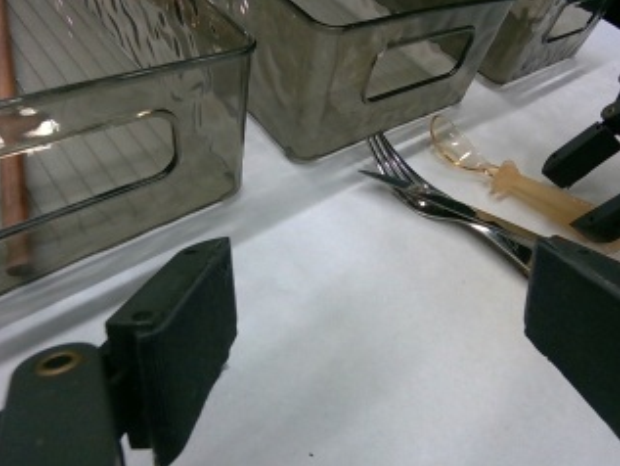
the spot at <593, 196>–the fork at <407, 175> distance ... 130 millimetres.
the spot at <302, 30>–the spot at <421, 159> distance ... 109 millimetres.
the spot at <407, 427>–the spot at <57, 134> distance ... 150 millimetres.
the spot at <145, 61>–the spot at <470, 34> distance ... 183 millimetres.
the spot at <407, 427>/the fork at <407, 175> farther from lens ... The fork at <407, 175>.
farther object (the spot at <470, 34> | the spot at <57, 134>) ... The spot at <470, 34>.
